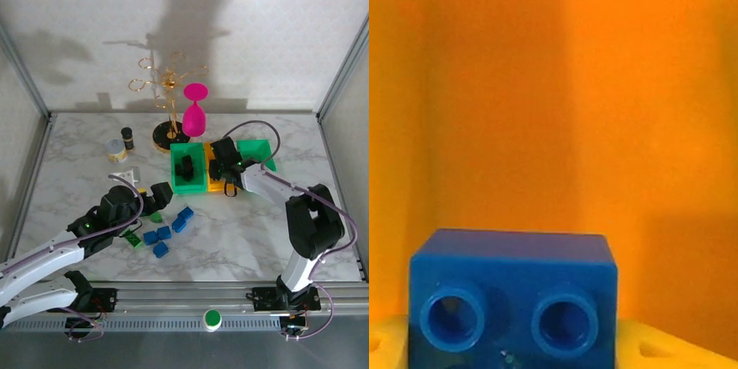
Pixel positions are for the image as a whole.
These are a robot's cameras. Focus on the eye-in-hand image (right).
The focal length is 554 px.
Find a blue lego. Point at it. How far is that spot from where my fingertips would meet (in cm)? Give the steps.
Where the fingertips would meet: at (509, 351), depth ≈ 9.3 cm
Blue lego: at (514, 345), depth ≈ 8.3 cm
Forward = object depth − fingertip depth = 8.3 − 9.3 = -1.0 cm
Right of the fingertips ≈ 0.1 cm
Down from the fingertips ≈ -0.5 cm
Straight-line distance = √(forward² + right² + down²) = √((-1.0)² + 0.1² + (-0.5)²) = 1.1 cm
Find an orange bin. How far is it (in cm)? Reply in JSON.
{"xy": [563, 49], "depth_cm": 18.3}
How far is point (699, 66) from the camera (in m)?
0.176
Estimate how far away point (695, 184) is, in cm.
17.0
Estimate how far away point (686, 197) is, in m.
0.170
